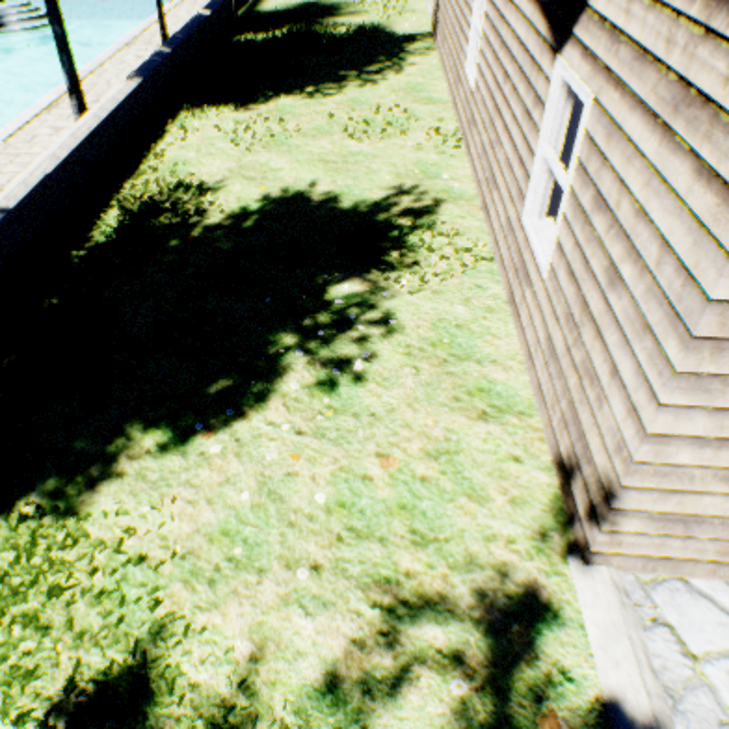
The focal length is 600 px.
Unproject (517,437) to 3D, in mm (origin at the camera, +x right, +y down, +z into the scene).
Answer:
(1259, 583, 5319)

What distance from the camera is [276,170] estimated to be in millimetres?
9042

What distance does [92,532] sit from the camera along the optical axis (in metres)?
4.43

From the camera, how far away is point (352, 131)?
33.6ft

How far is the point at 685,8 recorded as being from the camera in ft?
9.97

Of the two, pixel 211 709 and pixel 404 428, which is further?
pixel 404 428

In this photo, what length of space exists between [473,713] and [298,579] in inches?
51.2

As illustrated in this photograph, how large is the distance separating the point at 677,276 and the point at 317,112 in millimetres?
9250

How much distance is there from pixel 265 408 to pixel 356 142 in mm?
6186

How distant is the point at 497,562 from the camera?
14.7 feet

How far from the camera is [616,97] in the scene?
3859 mm

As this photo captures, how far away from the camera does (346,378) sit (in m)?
5.74

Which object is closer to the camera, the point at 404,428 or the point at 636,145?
the point at 636,145

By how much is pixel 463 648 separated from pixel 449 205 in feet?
19.2

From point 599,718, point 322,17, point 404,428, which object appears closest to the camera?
point 599,718

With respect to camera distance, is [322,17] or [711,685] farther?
[322,17]

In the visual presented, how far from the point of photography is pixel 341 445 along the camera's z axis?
203 inches

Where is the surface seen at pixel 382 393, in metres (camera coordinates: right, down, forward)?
(0.13, 0.24, 5.62)

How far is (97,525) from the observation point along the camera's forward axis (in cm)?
448

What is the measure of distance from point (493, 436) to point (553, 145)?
8.79 feet

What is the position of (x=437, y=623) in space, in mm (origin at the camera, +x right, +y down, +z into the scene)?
(443, 1649, 4154)

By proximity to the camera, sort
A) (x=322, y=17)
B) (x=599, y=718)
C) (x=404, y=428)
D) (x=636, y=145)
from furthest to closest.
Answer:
(x=322, y=17) > (x=404, y=428) > (x=599, y=718) > (x=636, y=145)

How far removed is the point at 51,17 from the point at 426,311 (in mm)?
8218
